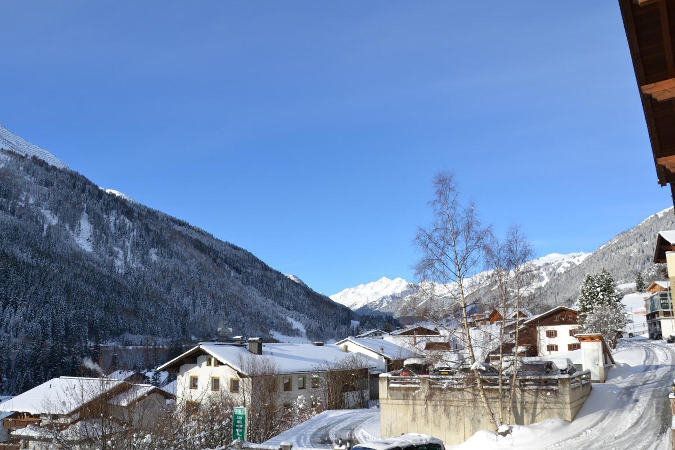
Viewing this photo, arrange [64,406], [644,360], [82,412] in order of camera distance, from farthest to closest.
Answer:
[644,360], [64,406], [82,412]

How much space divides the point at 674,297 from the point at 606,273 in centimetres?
6542

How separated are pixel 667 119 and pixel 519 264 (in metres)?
14.5

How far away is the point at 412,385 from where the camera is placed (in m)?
23.8

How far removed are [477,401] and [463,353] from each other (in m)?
2.15

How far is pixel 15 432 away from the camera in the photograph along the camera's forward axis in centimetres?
3409

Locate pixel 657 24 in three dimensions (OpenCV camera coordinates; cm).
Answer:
(379, -237, 593)

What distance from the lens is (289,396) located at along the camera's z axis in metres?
44.1

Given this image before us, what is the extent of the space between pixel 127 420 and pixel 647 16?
77.9 ft

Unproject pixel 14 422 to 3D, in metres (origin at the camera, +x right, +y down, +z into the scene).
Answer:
(-24.70, 15.12, 38.28)

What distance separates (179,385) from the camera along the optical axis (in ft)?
158

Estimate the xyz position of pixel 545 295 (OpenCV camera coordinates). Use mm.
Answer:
(9748, 3283, 23422)

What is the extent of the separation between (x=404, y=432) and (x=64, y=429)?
1474cm

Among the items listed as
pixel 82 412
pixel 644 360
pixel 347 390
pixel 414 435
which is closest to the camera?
pixel 414 435

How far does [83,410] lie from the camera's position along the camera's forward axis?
66.6 ft

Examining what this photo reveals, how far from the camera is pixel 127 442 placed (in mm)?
15477

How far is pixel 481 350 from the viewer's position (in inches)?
965

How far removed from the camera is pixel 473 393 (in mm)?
22141

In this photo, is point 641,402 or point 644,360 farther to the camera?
point 644,360

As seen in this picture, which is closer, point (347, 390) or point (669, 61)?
point (669, 61)

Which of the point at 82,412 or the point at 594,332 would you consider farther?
the point at 594,332

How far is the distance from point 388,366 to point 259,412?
1151 inches

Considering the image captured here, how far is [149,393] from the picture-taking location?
36781 mm
